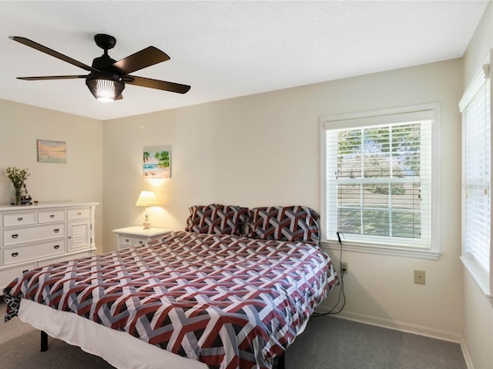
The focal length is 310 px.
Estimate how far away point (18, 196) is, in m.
3.740
